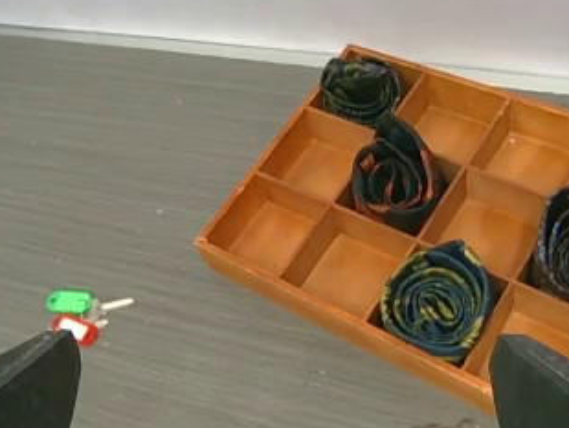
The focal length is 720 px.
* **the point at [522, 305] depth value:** 56.3 centimeters
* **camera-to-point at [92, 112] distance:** 83.7 centimeters
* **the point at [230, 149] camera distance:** 75.5 centimeters
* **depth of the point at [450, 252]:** 55.8 centimeters
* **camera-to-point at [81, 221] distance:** 74.6 centimeters
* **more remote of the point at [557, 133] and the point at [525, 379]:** The point at [557, 133]
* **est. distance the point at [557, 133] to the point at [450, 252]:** 17.6 centimeters
